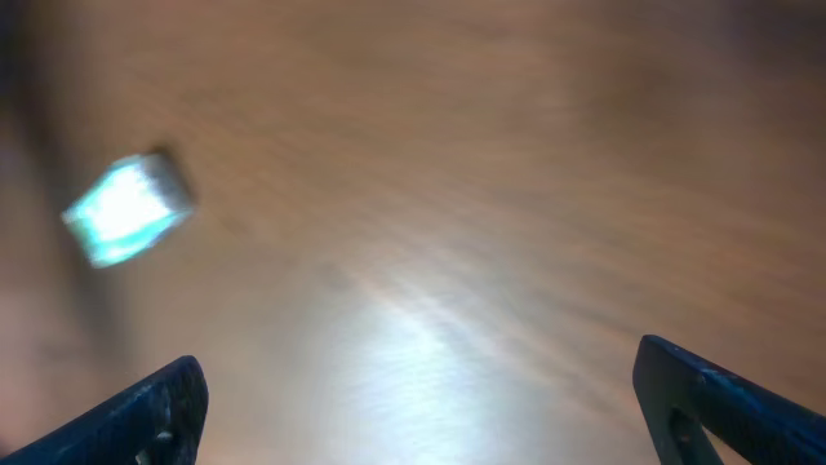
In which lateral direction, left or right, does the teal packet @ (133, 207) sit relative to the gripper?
That's left.
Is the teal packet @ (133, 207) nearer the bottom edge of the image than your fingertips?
No.
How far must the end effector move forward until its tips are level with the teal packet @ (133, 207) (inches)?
Approx. 8.2in.
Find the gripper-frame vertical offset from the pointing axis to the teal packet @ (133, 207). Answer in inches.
Shift 1.5in down.
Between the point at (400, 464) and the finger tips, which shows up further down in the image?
The point at (400, 464) is further down in the image.
